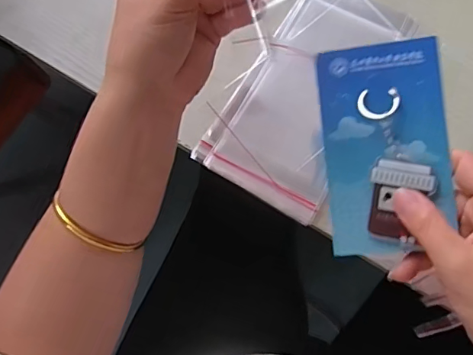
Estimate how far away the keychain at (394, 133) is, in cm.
30.3
